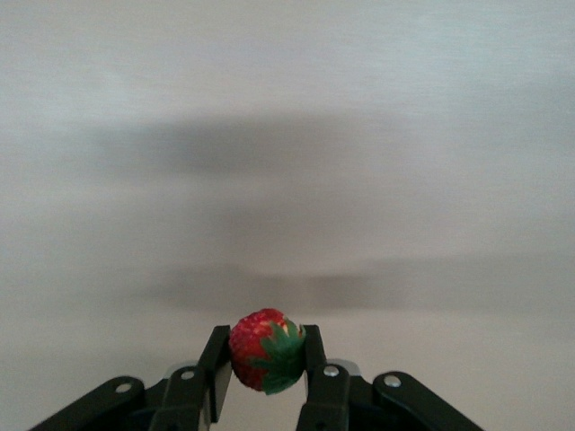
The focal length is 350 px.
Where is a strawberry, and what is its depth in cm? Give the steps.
Position in the image: (266, 341)
Edges: (265, 392), (268, 308)
Size in the image = √((268 − 265)² + (392 − 308)²) = 84 px
True size ≈ 3.3 cm
Depth = focal length × true size ÷ size in the image = 350 × 3.3 ÷ 84 = 13.8 cm
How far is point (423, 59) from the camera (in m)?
0.17
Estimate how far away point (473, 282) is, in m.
0.20
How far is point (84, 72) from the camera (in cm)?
18.8
